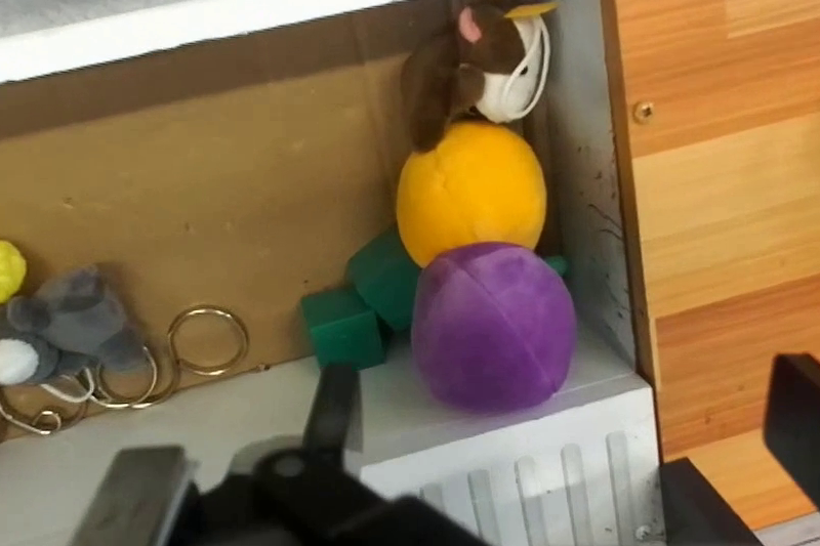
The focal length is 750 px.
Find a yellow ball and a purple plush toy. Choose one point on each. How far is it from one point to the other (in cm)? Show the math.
Yellow ball: pixel (470, 198), depth ≈ 30.0 cm
Purple plush toy: pixel (493, 305), depth ≈ 27.4 cm
Gap across the image ≈ 4.4 cm
Depth gap = 30.0 - 27.4 = 2.6 cm
Straight-line distance = √(gap across the image² + depth gap²) = √(4.4² + 2.6²) = 5.1 cm
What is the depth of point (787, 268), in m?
0.29
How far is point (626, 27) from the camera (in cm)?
24.4
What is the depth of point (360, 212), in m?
0.35
